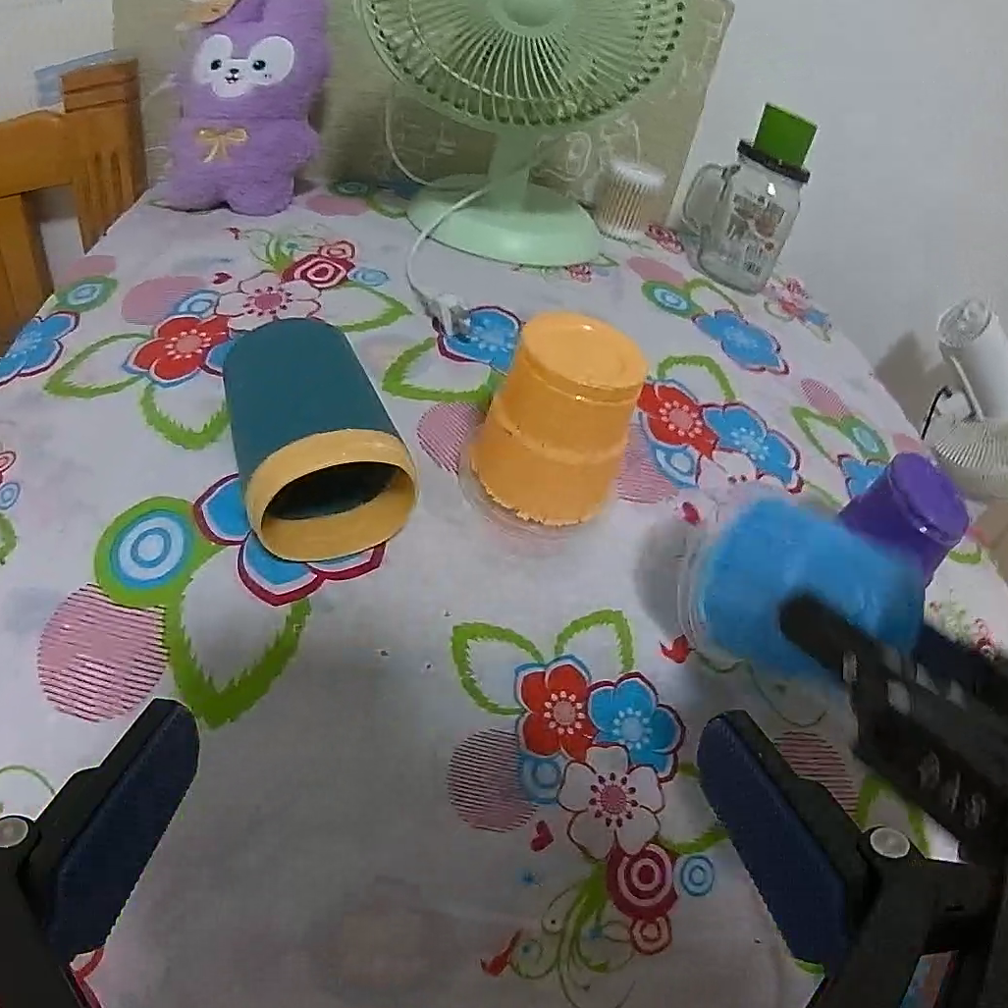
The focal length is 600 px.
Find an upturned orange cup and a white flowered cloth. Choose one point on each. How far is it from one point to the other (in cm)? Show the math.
Upturned orange cup: pixel (560, 436), depth ~ 23.4 cm
White flowered cloth: pixel (340, 731), depth ~ 20.4 cm
Gap in the image plane ~ 13.7 cm
Depth gap = 23.4 - 20.4 = 3.0 cm
Total distance = sqrt(gap in the image plane**2 + depth gap**2) = sqrt(13.7**2 + 3.0**2) = 14.0 cm
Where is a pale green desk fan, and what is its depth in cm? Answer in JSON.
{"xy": [516, 102], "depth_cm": 32.7}
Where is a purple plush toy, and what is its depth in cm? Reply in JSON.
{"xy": [246, 102], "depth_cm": 38.5}
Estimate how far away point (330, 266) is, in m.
0.406
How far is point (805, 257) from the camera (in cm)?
60.8
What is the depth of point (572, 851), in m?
0.185
